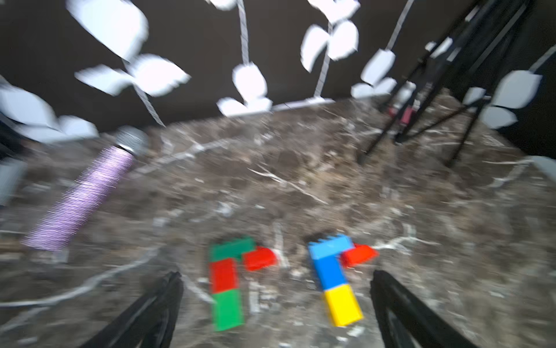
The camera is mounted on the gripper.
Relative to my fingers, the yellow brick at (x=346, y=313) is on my right.
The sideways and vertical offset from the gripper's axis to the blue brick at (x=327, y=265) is 3.2 inches to the right and 6.3 inches down.
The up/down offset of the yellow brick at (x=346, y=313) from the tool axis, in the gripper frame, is 7.3 inches down.
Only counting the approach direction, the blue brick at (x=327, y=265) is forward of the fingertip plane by 5.3 inches.
